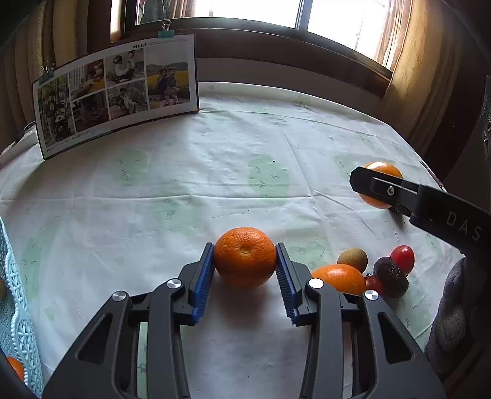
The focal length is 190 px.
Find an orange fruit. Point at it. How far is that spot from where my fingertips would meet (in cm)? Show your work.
Where the fingertips would meet: pixel (243, 250), depth ~ 13.1 cm
Orange fruit: pixel (244, 254), depth ~ 10.2 cm
Forward = object depth - fingertip depth = 10.2 - 13.1 = -2.9 cm
Right of the fingertips ~ 0.1 cm
Down from the fingertips ~ -0.5 cm
Straight-line distance = sqrt(forward**2 + right**2 + down**2) = sqrt((-2.9)**2 + 0.1**2 + (-0.5)**2) = 2.9 cm
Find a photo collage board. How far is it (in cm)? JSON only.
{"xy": [116, 87], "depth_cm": 19.9}
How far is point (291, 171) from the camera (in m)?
0.21
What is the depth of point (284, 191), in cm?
18.3
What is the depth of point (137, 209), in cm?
14.8
